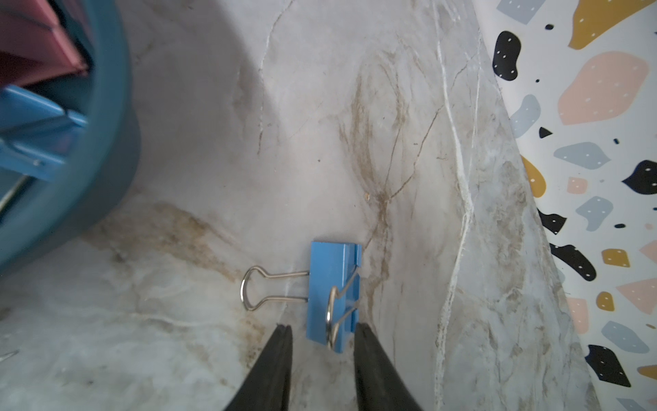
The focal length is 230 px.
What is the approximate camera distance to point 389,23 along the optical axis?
18.3 cm

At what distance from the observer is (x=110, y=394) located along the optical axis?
0.10 meters

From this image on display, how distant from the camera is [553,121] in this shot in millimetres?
257

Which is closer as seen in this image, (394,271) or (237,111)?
(237,111)

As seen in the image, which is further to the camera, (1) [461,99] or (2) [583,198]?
(2) [583,198]

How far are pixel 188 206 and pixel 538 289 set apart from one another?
0.34 metres

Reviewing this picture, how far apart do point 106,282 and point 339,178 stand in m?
0.12

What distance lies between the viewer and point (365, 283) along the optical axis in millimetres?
154

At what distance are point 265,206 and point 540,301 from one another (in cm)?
31.1

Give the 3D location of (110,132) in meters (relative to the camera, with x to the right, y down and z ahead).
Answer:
(-0.048, -0.015, 0.051)

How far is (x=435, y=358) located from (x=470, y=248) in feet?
0.30

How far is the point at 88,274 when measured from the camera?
0.313 ft

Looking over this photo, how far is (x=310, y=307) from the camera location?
0.425 ft

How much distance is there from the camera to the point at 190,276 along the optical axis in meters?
0.11

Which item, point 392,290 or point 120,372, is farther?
point 392,290

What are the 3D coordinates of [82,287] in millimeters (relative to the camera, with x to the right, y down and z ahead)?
(-99, 32, 94)

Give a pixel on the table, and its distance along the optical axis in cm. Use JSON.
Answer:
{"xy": [391, 141], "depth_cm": 17.4}

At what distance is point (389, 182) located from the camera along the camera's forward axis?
0.558ft
